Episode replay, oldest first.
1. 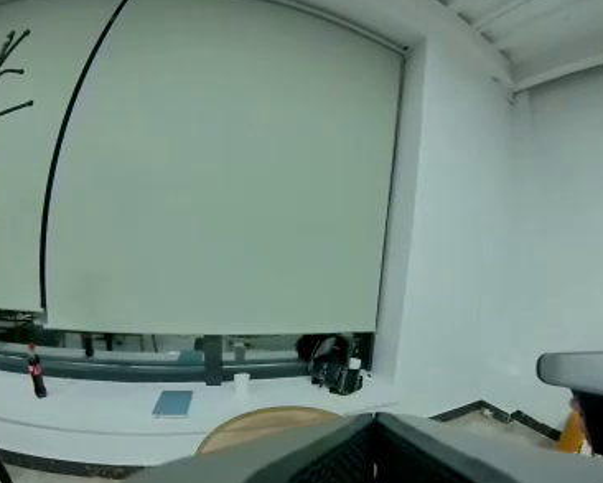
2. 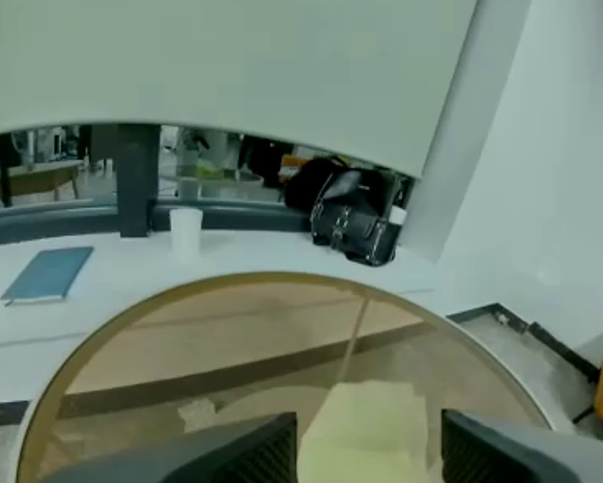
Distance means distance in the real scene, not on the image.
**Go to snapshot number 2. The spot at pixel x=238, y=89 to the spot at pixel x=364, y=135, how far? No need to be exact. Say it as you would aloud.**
Thirty-eight centimetres.

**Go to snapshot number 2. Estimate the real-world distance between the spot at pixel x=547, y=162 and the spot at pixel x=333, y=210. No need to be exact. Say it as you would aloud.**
One hundred fifteen centimetres.

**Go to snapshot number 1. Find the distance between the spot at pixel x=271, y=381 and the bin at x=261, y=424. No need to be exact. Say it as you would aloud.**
Forty centimetres.

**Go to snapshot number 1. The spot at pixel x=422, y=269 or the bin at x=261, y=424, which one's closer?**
The bin at x=261, y=424.

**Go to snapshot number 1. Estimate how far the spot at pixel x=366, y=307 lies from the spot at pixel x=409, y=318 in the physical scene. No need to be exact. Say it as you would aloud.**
Twenty-six centimetres.

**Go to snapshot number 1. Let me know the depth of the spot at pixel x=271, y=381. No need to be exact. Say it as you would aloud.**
One hundred twenty-six centimetres.

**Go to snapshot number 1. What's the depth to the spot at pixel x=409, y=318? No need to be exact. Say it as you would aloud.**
One hundred nineteen centimetres.

